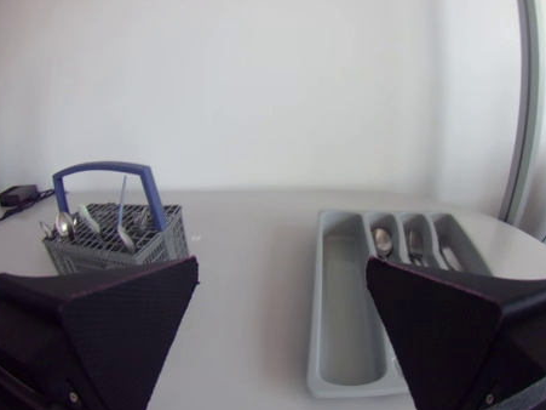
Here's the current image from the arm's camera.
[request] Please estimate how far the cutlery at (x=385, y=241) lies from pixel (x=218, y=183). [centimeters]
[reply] 52.5cm
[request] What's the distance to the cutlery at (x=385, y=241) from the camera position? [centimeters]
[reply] 47.5cm
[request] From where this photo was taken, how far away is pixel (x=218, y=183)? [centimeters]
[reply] 82.1cm
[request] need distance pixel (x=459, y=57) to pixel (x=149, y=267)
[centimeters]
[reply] 87.9cm
